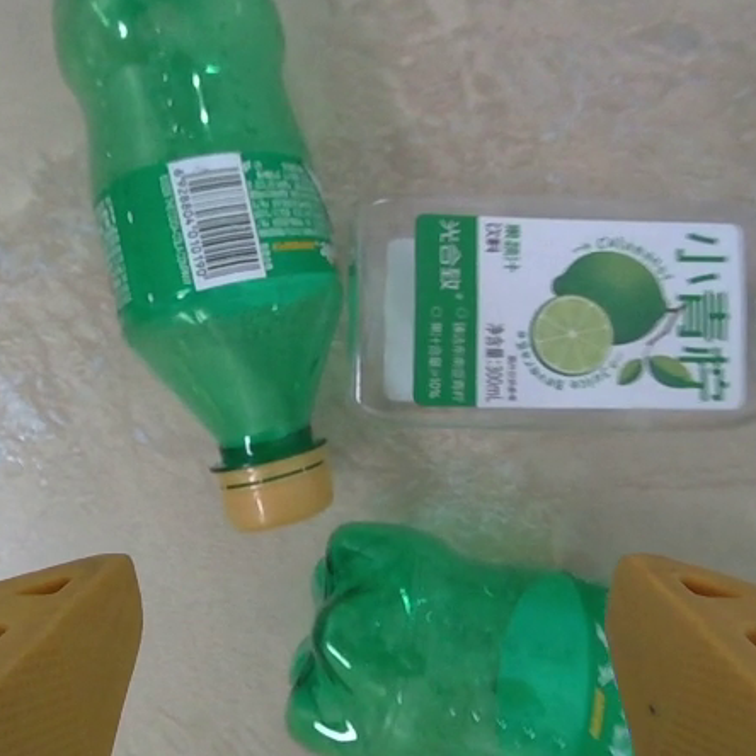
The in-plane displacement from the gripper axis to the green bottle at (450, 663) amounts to 0.02m to the right and 0.07m down.
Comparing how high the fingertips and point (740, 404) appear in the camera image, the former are lower.
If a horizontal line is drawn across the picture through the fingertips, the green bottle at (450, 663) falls below it.
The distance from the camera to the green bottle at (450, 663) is 0.16m.
